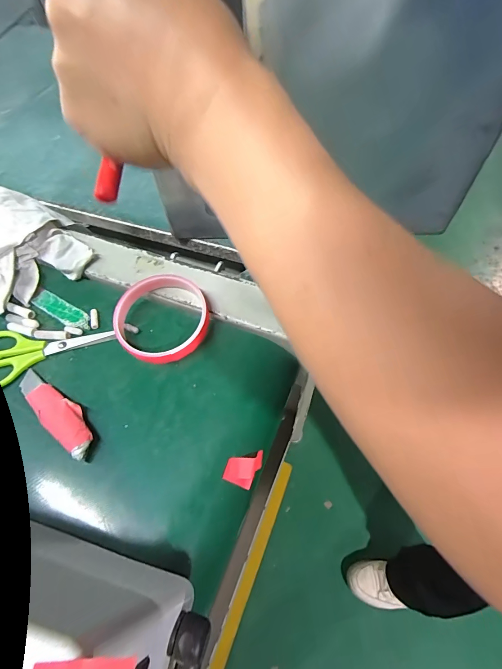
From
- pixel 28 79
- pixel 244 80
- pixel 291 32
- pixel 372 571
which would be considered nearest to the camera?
pixel 244 80

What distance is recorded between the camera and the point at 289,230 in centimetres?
10.7

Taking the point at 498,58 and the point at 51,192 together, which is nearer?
the point at 498,58

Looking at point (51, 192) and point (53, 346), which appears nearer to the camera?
point (53, 346)

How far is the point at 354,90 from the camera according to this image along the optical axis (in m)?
0.264

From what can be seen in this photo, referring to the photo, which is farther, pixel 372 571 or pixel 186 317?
pixel 372 571

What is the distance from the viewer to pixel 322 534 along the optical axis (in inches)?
35.09

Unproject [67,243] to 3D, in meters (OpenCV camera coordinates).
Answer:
(-0.196, -0.098, 0.369)

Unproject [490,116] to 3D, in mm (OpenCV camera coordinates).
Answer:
(191, -174, 274)

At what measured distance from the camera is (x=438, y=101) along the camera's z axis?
27.0 centimetres

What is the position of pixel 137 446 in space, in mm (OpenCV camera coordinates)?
(-89, 88, 271)

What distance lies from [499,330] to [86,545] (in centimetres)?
26.9

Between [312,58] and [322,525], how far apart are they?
3.167 ft

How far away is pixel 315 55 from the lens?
24.5 cm

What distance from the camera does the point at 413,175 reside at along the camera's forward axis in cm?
32.0

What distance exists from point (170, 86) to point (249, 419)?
0.745 feet

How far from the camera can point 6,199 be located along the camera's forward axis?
37.5 centimetres

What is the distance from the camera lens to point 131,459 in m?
0.267

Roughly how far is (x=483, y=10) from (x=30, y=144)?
57.0 cm

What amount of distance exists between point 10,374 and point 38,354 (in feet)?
0.092

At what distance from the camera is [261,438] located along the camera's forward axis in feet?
0.936

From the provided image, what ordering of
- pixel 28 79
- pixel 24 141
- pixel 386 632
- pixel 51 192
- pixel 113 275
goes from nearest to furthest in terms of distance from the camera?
pixel 113 275
pixel 51 192
pixel 24 141
pixel 28 79
pixel 386 632

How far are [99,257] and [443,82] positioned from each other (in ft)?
1.130
